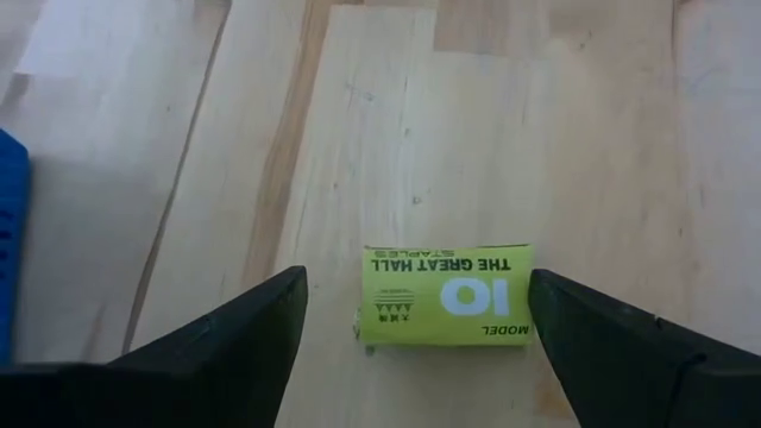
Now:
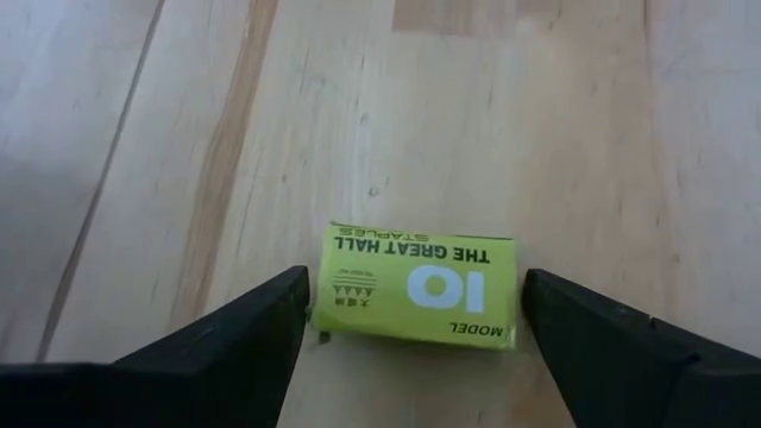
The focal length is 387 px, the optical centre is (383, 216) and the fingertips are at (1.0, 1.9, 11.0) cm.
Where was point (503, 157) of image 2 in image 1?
[531, 171]
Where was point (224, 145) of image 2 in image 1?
[281, 156]
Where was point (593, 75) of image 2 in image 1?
[622, 93]
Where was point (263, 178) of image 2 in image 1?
[316, 187]
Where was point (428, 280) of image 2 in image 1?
[458, 290]
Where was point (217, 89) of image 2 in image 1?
[274, 104]
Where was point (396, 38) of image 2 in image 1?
[436, 58]
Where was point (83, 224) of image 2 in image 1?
[159, 226]
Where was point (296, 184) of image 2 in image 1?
[346, 192]
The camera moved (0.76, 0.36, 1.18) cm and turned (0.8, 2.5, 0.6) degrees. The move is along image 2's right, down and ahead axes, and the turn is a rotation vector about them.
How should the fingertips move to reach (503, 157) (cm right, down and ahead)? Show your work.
In image 1: (531, 171)
Lens distortion: small
Without the rotation = (531, 171) rotated by (-0.8, -2.5, -0.6) degrees = (511, 176)
Disparity in y = 176 - 157 = 19 px
Pixels from centre = 176 - 216 = -40 px
Depth = (focal length * move down - pixels from centre * move ahead) / disparity = (387 * 0.36 - (-40) * 1.18) / 19 = (139.32 - (-47.2)) / 19 = 186.52 / 19 = 9.8 cm
Right of the camera = (x - centre x) * depth / focal length = (503 - 383) * 9.8 / 387 = 3.0 cm
Down from the camera = (y - centre y) * depth / focal length = (157 - 216) * 9.8 / 387 = -1.5 cm
From the fingertips = (right, down, depth) - fingertips = (3.0, -1.5, 9.8) - (1.0, 1.9, 11.0) = (2.0, -3.4, -1.2) cm
Between the fingers? no
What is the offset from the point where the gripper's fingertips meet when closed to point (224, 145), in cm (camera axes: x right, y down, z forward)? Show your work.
In image 1: (281, 156)
Lens distortion: small
Without the rotation = (281, 156) rotated by (-0.8, -2.5, -0.6) degrees = (262, 162)
Disparity in x = 262 - 224 = 38 px
Pixels from centre = 262 - 383 = -121 px
Depth = (focal length * move right - pixels from centre * move ahead) / disparity = (387 * 0.76 - (-121) * 1.18) / 38 = (294.12 - (-142.78)) / 38 = 436.9 / 38 = 11.5 cm
Right of the camera = (x - centre x) * depth / focal length = (224 - 383) * 11.5 / 387 = -4.7 cm
Down from the camera = (y - centre y) * depth / focal length = (145 - 216) * 11.5 / 387 = -2.1 cm
From the fingertips = (right, down, depth) - fingertips = (-4.7, -2.1, 11.5) - (1.0, 1.9, 11.0) = (-5.7, -4.0, 0.5) cm
Between the fingers? no
